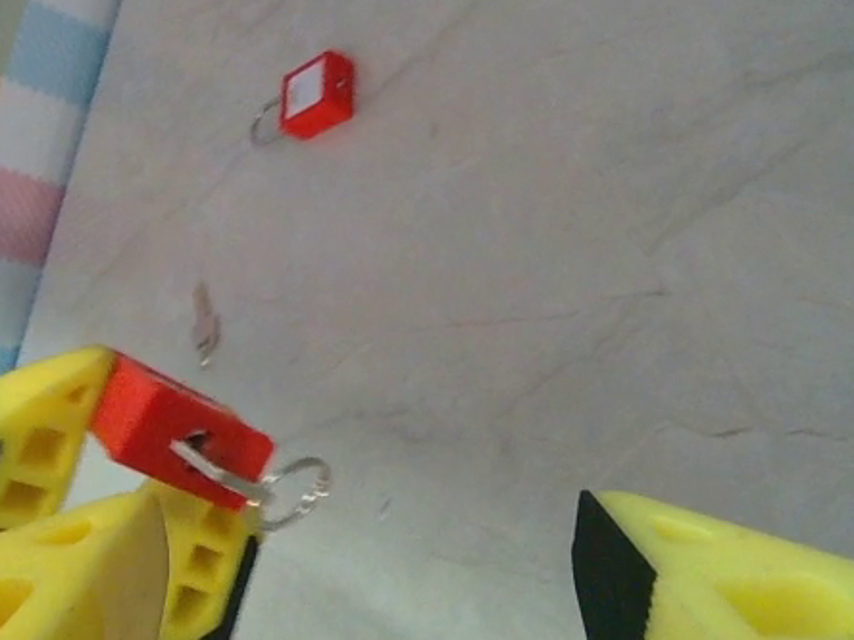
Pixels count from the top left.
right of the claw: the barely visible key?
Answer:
No.
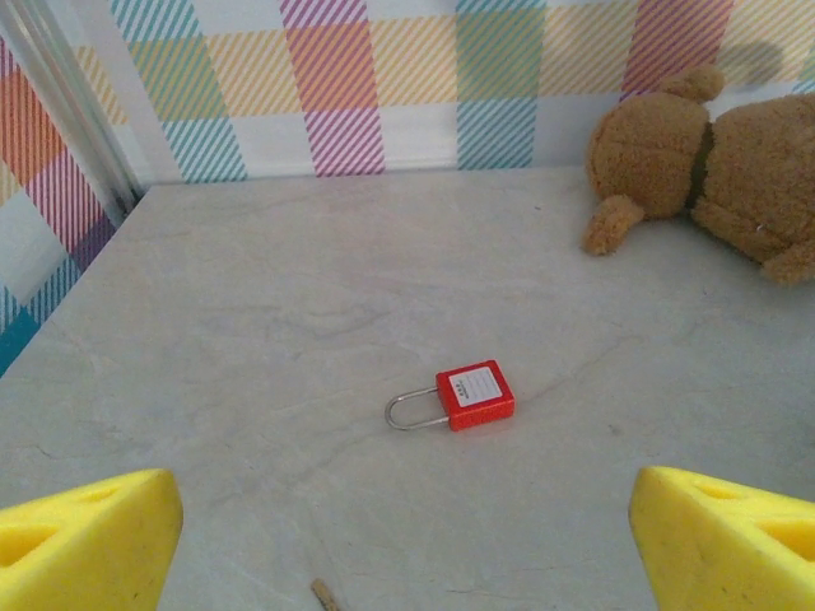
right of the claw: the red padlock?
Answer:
Yes.
